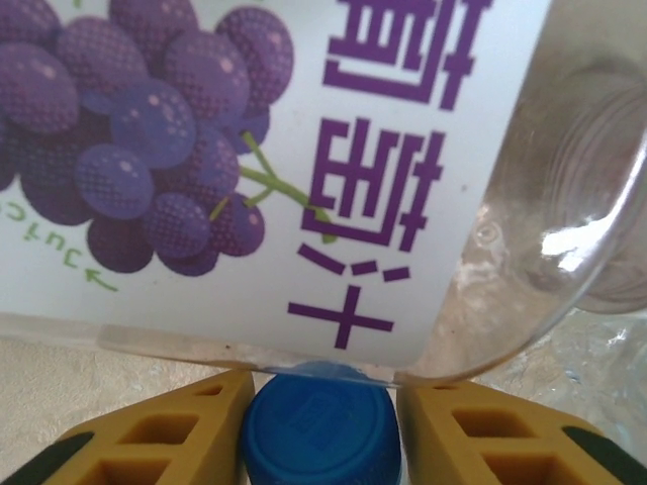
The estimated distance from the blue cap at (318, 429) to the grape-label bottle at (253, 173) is 5 cm.
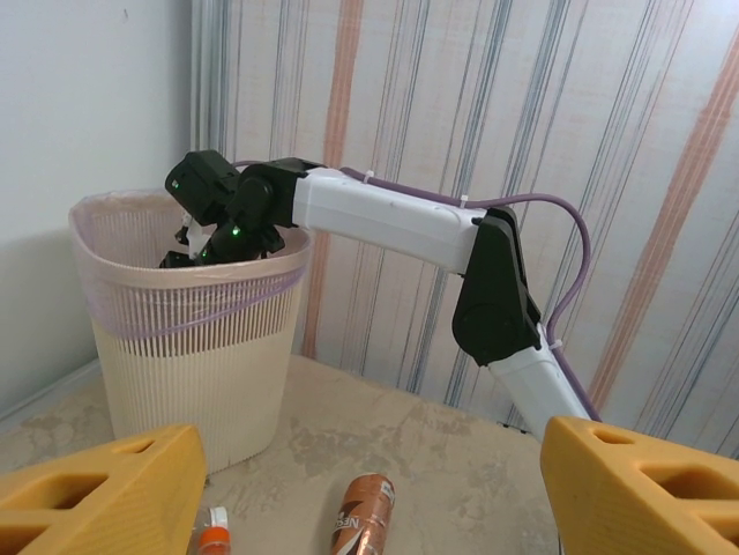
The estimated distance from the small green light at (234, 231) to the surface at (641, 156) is 56 cm.
